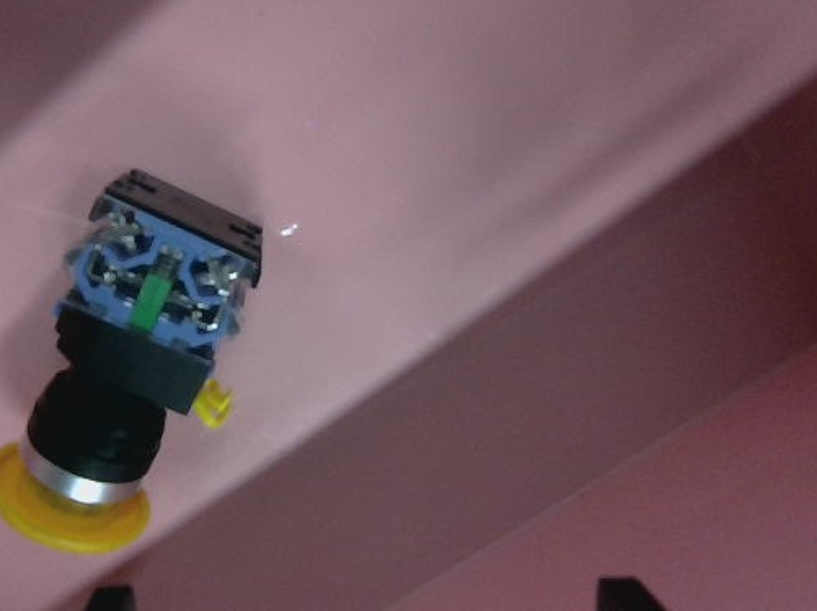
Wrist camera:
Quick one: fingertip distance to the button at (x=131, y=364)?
6.9 centimeters
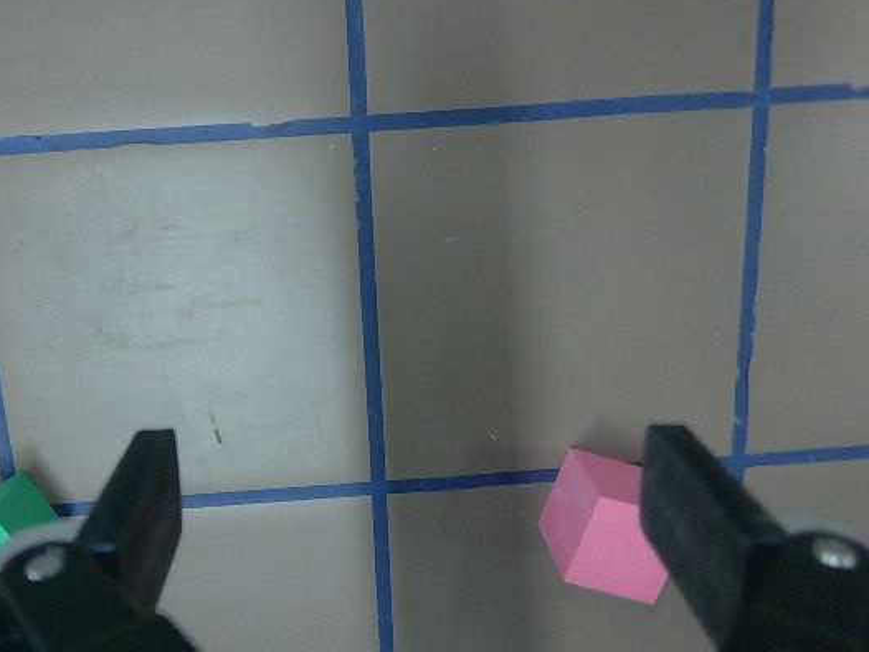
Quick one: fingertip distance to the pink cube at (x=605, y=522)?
34.6 centimeters
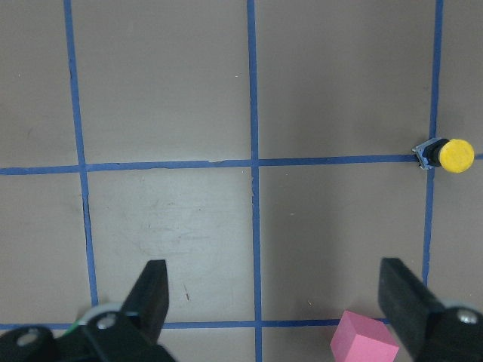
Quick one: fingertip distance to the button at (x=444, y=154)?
33.1 centimeters
